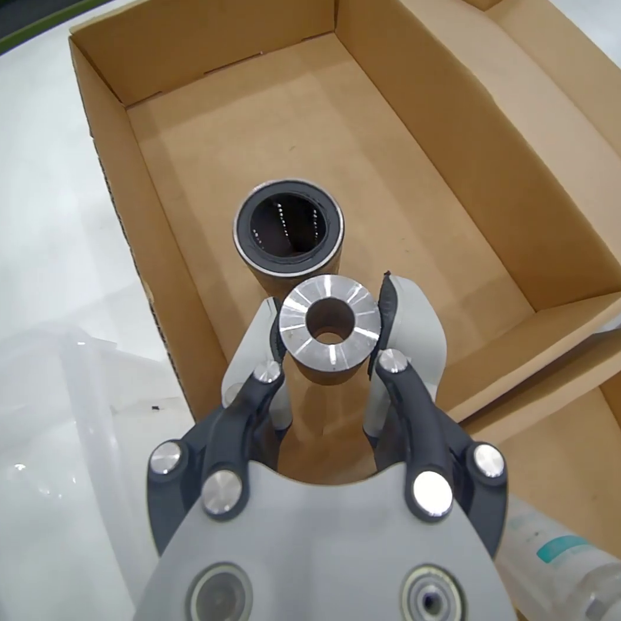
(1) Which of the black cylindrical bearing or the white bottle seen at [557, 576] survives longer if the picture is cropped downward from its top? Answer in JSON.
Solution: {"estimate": "the white bottle"}
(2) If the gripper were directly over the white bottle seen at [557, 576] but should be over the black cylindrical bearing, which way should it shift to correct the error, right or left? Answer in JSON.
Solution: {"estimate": "left"}
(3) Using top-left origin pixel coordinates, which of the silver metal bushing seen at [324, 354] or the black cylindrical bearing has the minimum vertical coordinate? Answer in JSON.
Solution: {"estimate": "the black cylindrical bearing"}
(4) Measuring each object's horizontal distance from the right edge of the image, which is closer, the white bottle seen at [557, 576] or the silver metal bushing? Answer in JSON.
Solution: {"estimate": "the white bottle"}
